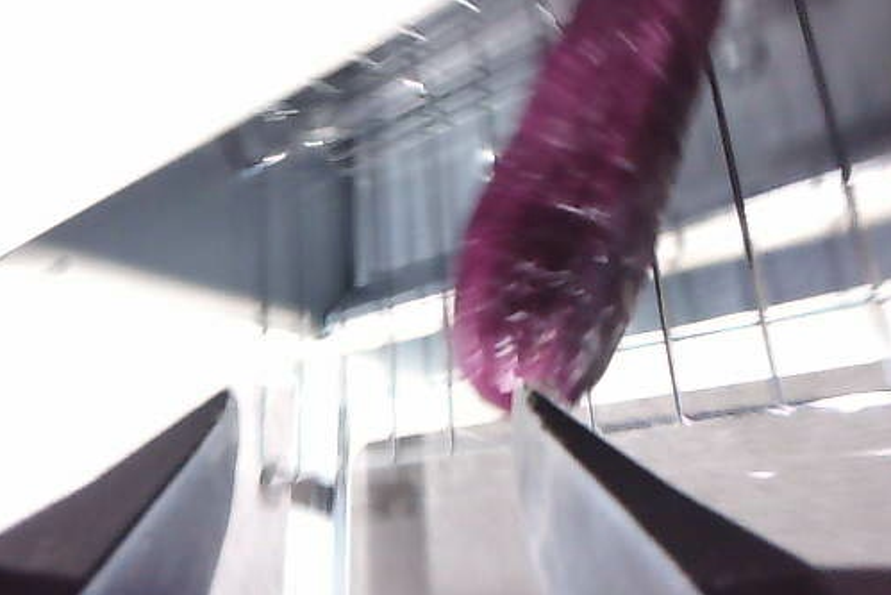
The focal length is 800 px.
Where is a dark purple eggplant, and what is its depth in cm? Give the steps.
Position in the image: (559, 236)
Edge pixels: (534, 86), (682, 140)
Size in the image = √((682 − 534)² + (140 − 86)²) = 158 px
Real size ≈ 3.6 cm
Depth = focal length × real size / size in the image = 800 × 3.6 / 158 = 18.2 cm
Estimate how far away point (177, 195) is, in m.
0.314
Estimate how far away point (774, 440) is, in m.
0.251
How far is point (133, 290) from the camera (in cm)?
30.1
